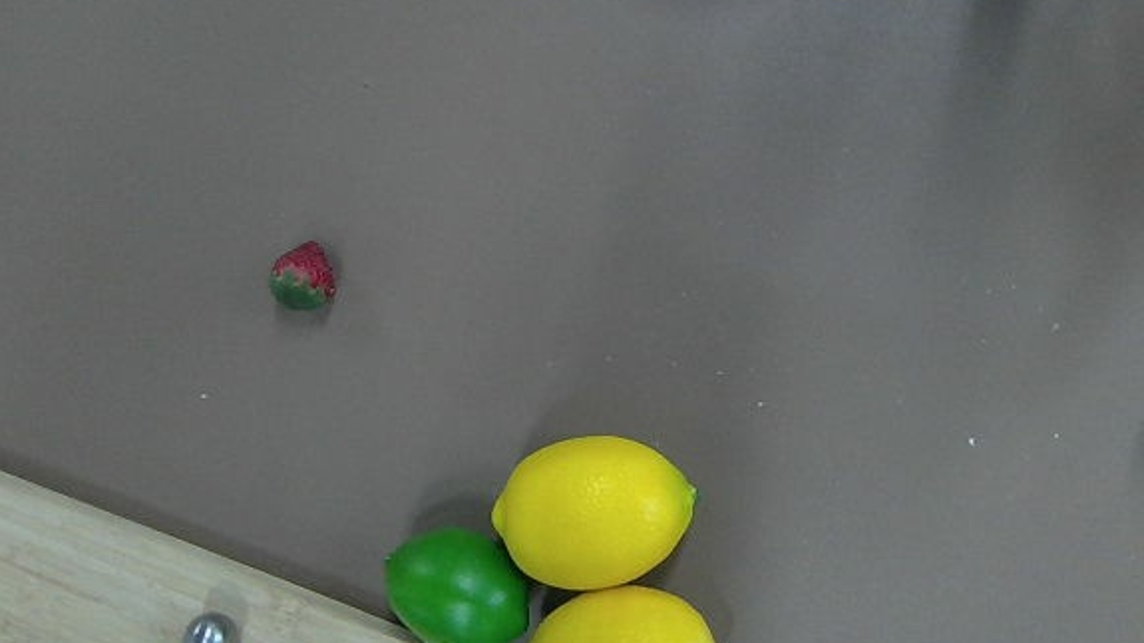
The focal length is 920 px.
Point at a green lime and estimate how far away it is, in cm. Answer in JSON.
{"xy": [454, 586], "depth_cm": 41.3}
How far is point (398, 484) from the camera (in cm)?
47.1
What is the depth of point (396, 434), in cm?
47.4
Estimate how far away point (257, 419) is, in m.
0.488
